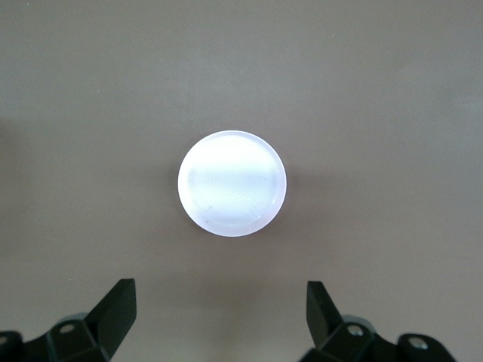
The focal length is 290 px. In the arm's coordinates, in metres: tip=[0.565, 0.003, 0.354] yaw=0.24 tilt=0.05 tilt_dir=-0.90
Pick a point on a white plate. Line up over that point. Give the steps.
White plate: pixel (232, 179)
Going straight down, the gripper lands at: (231, 184)
Gap right in the image ≈ 0.001 m
Gap up in the image ≈ 0.010 m
Image right, in the arm's axes = (cos(yaw), sin(yaw)) = (cos(0.24), sin(0.24)) = (0.971, 0.238)
Image up, in the arm's axes = (-sin(yaw), cos(yaw)) = (-0.238, 0.971)
Move = gap right × image right + gap up × image up = 0.001 × (0.971, 0.238) + 0.010 × (-0.238, 0.971) = (-0.001, 0.010) m
New position = tip + move = (0.565, 0.003) + (-0.001, 0.010) = (0.564, 0.013) m
Length of the move = √((-0.001)² + 0.010²) = 0.010 m
Lined up before the move (within 0.02 m)? 0.010 < 0.02, so yes
